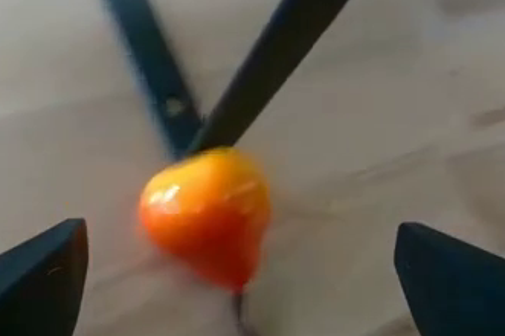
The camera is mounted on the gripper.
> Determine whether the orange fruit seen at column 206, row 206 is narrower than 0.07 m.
yes
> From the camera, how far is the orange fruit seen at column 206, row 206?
0.11 m, roughly.
